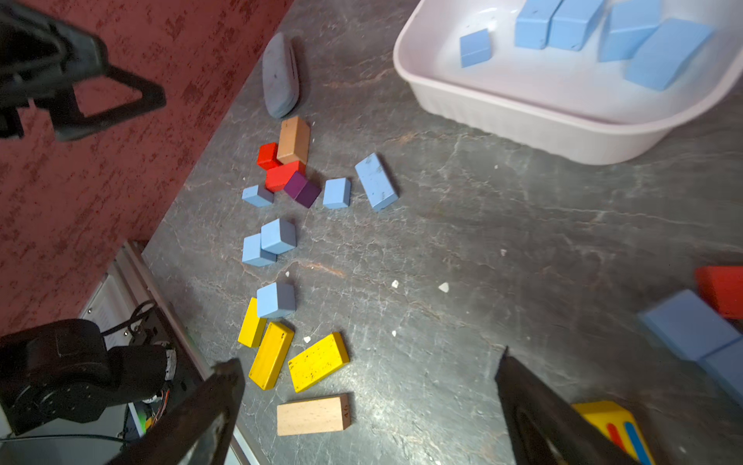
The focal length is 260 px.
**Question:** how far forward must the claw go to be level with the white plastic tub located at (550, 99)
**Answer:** 21.4 centimeters

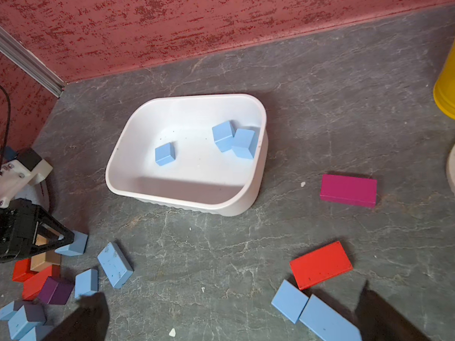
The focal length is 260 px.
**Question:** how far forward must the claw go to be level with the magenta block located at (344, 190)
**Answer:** 19.9 centimeters

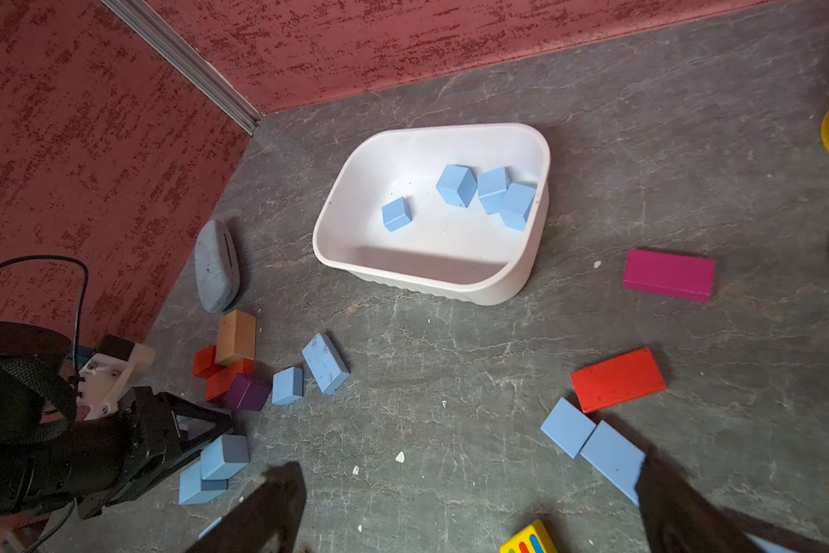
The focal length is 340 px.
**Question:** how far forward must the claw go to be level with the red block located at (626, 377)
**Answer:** 13.7 centimeters

